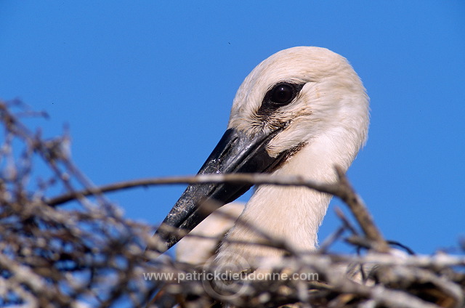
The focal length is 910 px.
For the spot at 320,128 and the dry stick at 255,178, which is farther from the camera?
The spot at 320,128.
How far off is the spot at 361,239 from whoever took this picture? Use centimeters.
69.7 cm.
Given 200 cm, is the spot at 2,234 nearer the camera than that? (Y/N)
Y.
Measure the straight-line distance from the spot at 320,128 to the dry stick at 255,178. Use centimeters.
36.4 cm.
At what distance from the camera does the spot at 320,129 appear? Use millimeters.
1059 mm.
